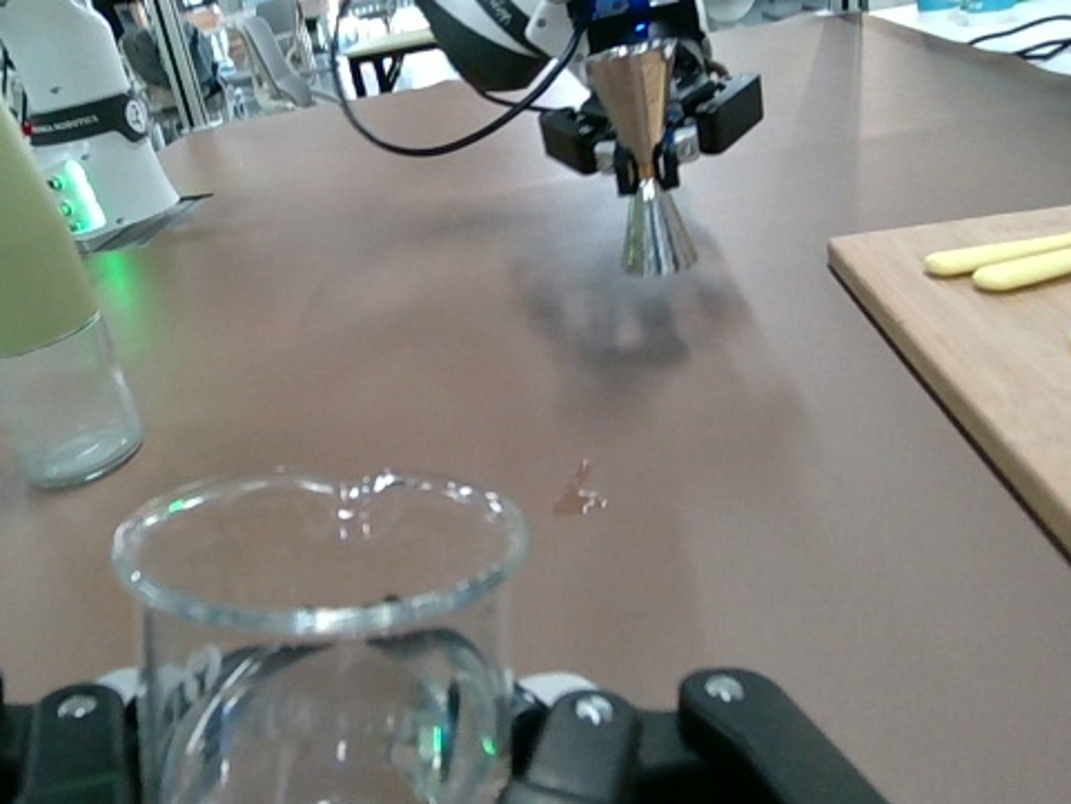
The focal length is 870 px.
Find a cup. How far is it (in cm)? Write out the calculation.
Location: (328, 689)
Edge pixels: (143, 659), (504, 659)
Apparent size = 504 - 143 = 361 px
Physical size ≈ 4.5 cm
Distance from the camera = focal length * physical size / apparent size = 870 * 4.5 / 361 = 10.8 cm
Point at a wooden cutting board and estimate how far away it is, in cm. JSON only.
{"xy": [996, 357], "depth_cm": 38.0}
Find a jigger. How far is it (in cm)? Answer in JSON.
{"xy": [629, 76], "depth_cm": 39.8}
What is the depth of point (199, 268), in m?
0.811
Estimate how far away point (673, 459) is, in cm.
38.9
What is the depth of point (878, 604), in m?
0.291
